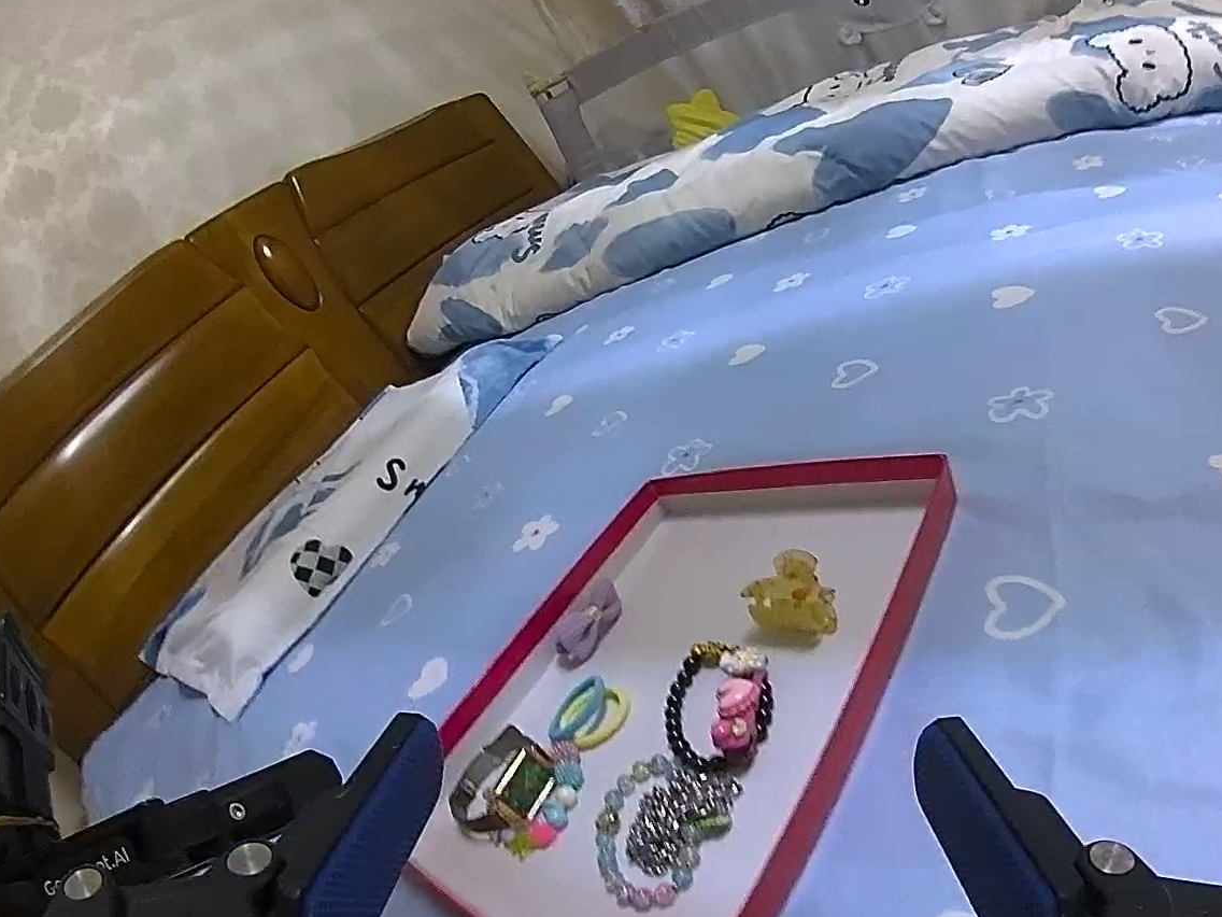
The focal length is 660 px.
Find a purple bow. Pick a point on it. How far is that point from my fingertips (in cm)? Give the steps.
Where the fingertips would meet: pixel (677, 722), depth ≈ 12.9 cm
Purple bow: pixel (596, 609), depth ≈ 37.2 cm
Ahead = object depth - fingertip depth = 37.2 - 12.9 = 24.3 cm
Right of the fingertips ≈ -4.4 cm
Down from the fingertips ≈ 0.3 cm
Straight-line distance = sqrt(ahead^2 + right^2 + down^2) = sqrt(24.3^2 + (-4.4)^2 + 0.3^2) = 24.7 cm
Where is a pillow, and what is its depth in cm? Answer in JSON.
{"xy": [261, 595], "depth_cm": 63.6}
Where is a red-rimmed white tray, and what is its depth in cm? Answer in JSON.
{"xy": [686, 541], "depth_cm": 41.4}
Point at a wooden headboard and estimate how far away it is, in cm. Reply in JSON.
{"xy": [112, 400], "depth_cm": 76.2}
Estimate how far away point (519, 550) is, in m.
0.521
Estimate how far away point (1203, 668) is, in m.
0.180
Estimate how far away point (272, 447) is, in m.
0.989
